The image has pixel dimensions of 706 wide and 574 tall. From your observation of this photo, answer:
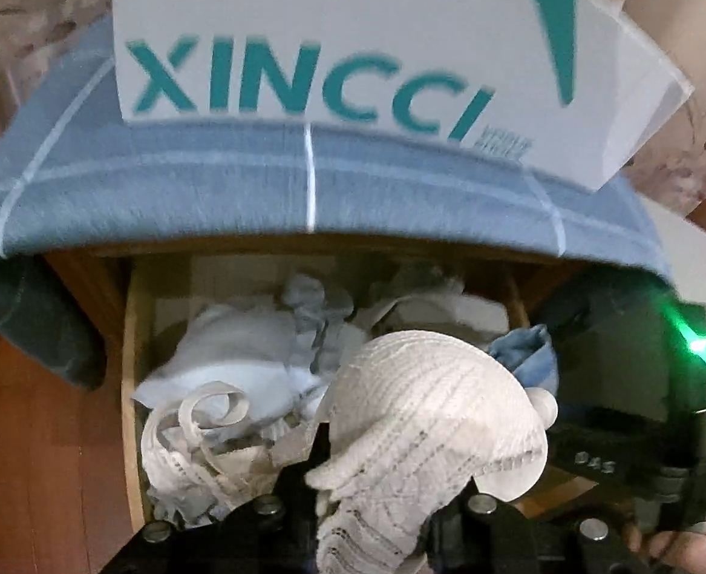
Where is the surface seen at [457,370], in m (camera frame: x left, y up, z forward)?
(-0.029, -0.023, 0.100)

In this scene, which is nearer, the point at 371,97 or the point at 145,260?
the point at 371,97

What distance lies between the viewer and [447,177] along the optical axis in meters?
0.162

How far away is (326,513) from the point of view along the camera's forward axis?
0.080m

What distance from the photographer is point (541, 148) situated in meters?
0.181

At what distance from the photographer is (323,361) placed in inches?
11.96

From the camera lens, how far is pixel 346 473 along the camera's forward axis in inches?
3.20

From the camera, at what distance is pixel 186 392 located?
0.209 meters

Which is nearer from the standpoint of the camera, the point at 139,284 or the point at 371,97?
the point at 371,97

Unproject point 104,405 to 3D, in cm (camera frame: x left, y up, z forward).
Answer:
(40.4, -17.5, 47.7)

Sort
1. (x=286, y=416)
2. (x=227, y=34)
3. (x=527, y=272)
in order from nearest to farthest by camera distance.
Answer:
(x=227, y=34)
(x=286, y=416)
(x=527, y=272)

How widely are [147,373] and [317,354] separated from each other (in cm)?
14.4

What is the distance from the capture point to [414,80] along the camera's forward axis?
145mm

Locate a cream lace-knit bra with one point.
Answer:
(428, 417)

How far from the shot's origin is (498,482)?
0.103m

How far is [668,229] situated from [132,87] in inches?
20.75

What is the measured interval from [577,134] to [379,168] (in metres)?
0.121

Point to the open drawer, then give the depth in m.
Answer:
(132, 374), 0.229 m

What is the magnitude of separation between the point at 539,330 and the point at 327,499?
8.04 inches
